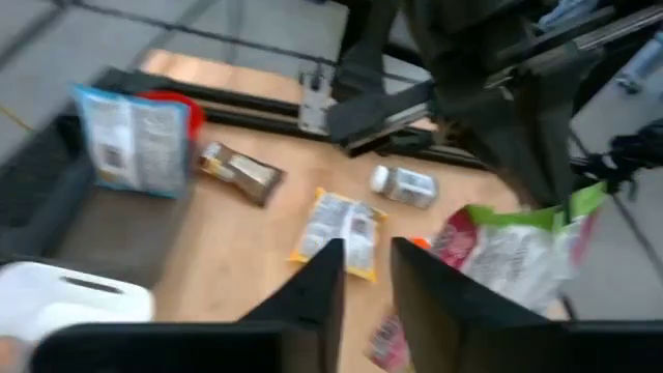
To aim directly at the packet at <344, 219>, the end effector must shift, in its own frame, down.
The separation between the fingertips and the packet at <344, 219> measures 35.9 centimetres.
